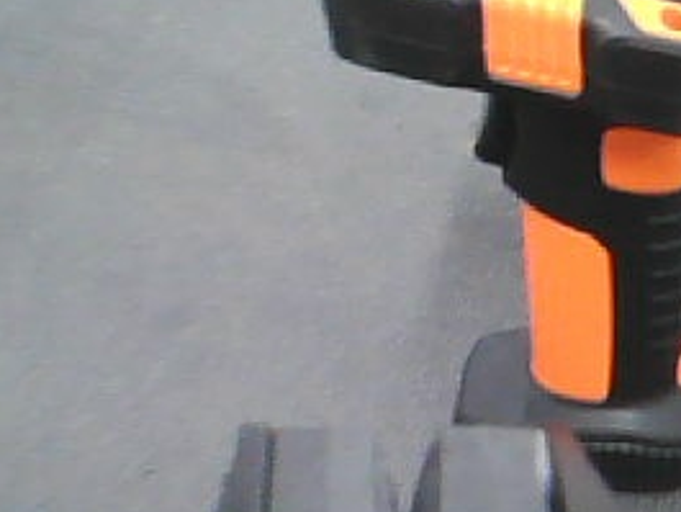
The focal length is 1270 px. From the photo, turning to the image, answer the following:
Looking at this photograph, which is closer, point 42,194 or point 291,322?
point 291,322

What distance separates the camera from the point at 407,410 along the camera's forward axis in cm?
39.0

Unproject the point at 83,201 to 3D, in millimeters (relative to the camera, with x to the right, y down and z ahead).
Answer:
(-99, -21, 491)

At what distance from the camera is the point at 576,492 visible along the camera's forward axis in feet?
0.341

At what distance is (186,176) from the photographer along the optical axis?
49.3 cm

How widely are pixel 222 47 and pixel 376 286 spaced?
0.177m

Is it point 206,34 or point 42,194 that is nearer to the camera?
point 42,194

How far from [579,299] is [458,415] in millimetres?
60

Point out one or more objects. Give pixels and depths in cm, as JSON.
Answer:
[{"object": "scanner gun", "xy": [571, 194], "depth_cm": 30.5}]

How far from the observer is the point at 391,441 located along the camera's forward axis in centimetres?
38.2

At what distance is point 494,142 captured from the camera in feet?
1.030

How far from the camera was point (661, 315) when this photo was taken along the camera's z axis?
1.090 ft

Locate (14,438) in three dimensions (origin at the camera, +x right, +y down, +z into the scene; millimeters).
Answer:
(-101, 57, 405)

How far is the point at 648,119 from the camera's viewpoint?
0.272 m

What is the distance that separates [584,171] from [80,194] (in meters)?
0.252

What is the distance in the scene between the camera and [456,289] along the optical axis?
0.427 metres

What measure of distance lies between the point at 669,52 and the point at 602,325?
0.310ft

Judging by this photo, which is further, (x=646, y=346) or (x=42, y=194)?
(x=42, y=194)
